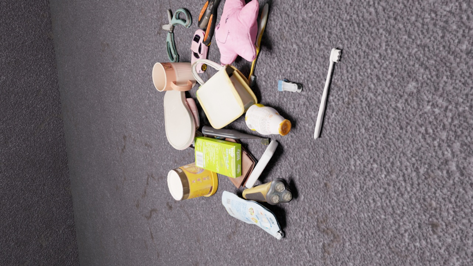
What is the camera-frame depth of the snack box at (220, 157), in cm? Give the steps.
Edge pixels: (194, 152), (241, 161)
Actual size across the view: about 12.7 cm
Apparent size = sqrt((241 - 194)^2 + (161 - 152)^2) = 48 px
Focal length: about 340 px
Depth = focal length * actual size / apparent size = 340 * 12.7 / 48 = 90.0 cm
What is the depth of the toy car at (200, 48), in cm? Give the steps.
Edge pixels: (199, 29), (199, 73)
Actual size across the view: about 12.3 cm
Apparent size = 73 - 29 = 44 px
Depth = focal length * actual size / apparent size = 340 * 12.3 / 44 = 95.0 cm
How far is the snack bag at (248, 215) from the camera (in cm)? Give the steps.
Edge pixels: (222, 202), (283, 233)
Actual size across the view: about 17.4 cm
Apparent size = sqrt((283 - 222)^2 + (233 - 202)^2) = 68 px
Depth = focal length * actual size / apparent size = 340 * 17.4 / 68 = 87.0 cm
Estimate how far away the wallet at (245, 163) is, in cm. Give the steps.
Edge pixels: (234, 139), (239, 188)
Actual size across the view: about 13.0 cm
Apparent size = sqrt((239 - 234)^2 + (188 - 139)^2) = 49 px
Depth = focal length * actual size / apparent size = 340 * 13.0 / 49 = 90.2 cm
